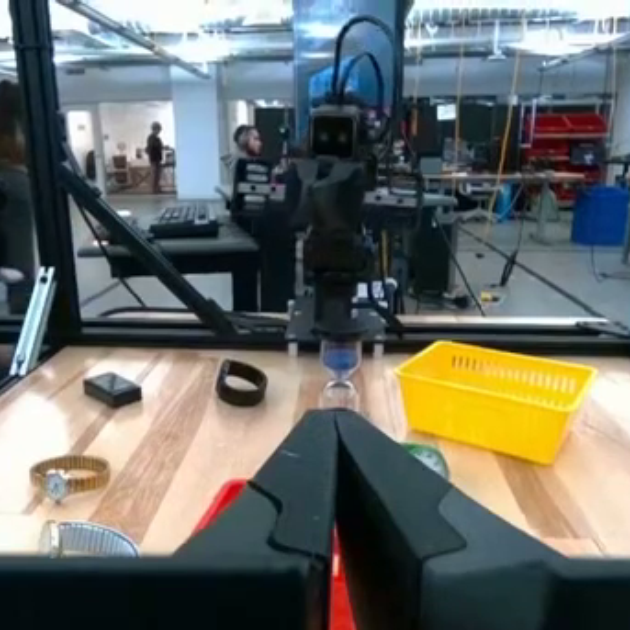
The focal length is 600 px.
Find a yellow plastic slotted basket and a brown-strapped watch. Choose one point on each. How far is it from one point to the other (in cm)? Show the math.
Yellow plastic slotted basket: pixel (493, 401), depth ≈ 49.0 cm
Brown-strapped watch: pixel (52, 478), depth ≈ 44.1 cm
Difference across the image ≈ 34.8 cm
Depth difference = 49.0 − 44.1 = 4.9 cm
Distance = √(difference across the image² + depth difference²) = √(34.8² + 4.9²) = 35.1 cm
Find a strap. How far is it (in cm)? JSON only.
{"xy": [236, 395], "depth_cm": 60.9}
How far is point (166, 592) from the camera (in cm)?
3.6
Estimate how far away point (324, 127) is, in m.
0.574
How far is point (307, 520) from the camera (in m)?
0.065
